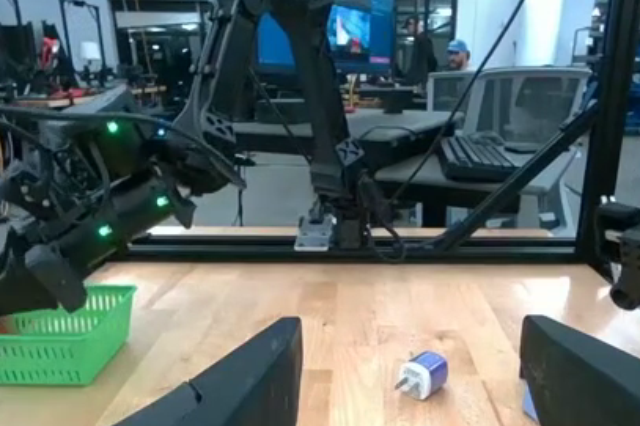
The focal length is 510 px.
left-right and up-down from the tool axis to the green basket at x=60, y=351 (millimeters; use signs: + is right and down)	[-269, 177]
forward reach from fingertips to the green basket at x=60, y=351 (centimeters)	28
